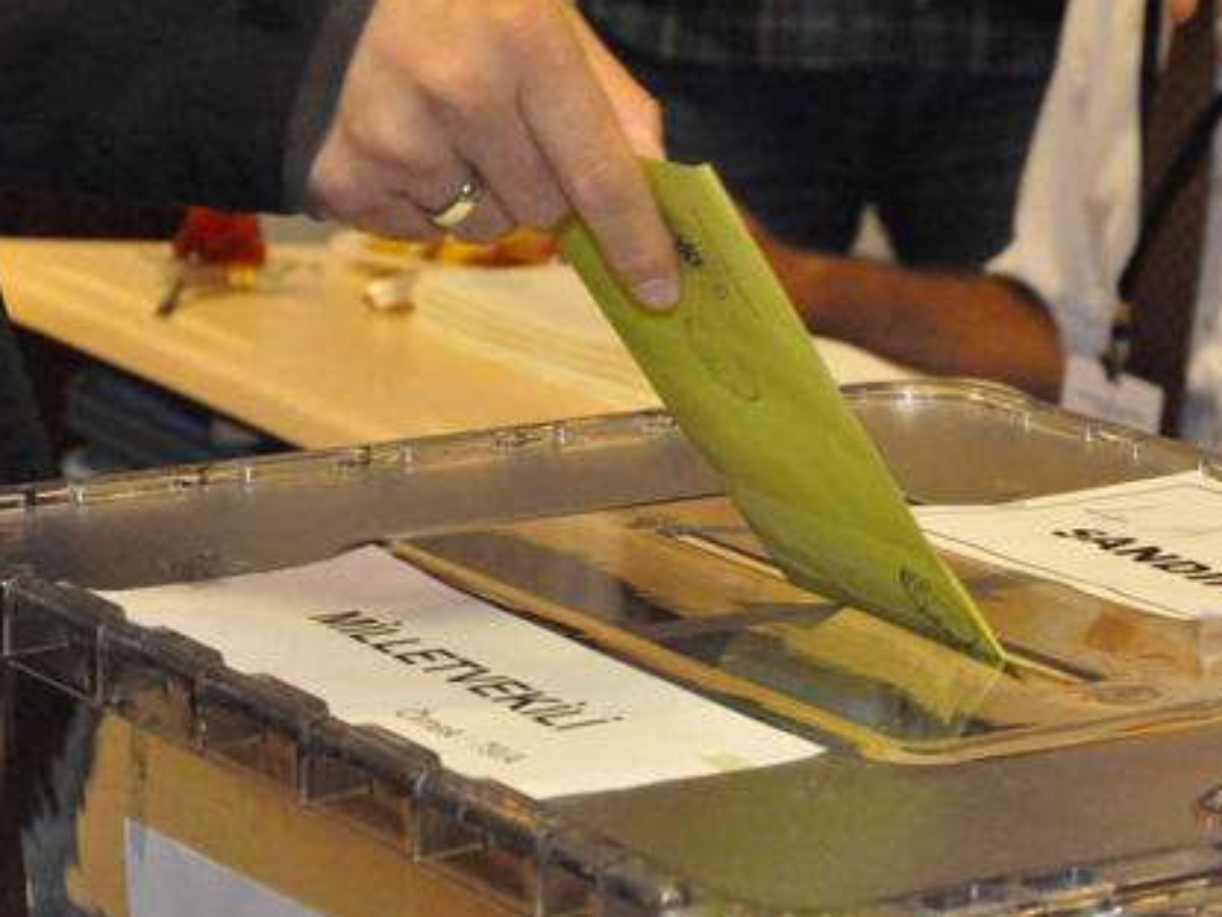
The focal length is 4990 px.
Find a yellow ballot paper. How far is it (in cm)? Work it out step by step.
Position in the image: (779, 418)
Edges: (650, 166), (979, 659)
Apparent size = sqrt((979 - 650)**2 + (659 - 166)**2) = 593 px
True size ~ 20.7 cm
Distance from the camera = focal length * true size / apparent size = 4990 * 20.7 / 593 = 174.2 cm
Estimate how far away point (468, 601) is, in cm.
181.3
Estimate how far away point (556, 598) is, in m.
1.814
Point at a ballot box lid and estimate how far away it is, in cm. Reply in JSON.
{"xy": [894, 780], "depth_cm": 160.6}
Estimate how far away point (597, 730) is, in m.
1.643
